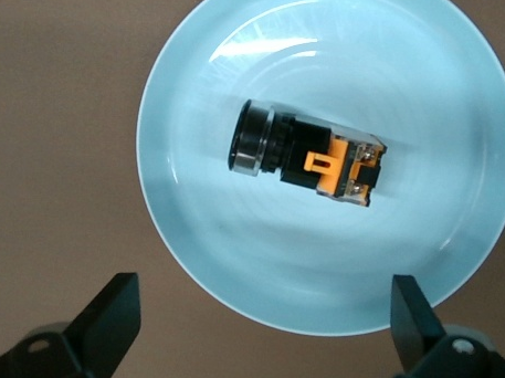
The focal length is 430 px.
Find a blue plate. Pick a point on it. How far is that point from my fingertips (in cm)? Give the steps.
Where the fingertips would meet: at (265, 298), depth ≈ 16.4 cm
Blue plate: at (348, 42), depth ≈ 21.1 cm
Ahead = object depth - fingertip depth = 21.1 - 16.4 = 4.7 cm
Right of the fingertips ≈ 3.8 cm
Down from the fingertips ≈ -10.8 cm
Distance = √(ahead² + right² + down²) = √(4.7² + 3.8² + (-10.8)²) = 12.4 cm
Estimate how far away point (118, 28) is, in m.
0.234
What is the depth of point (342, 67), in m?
0.214
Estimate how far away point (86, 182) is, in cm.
25.0
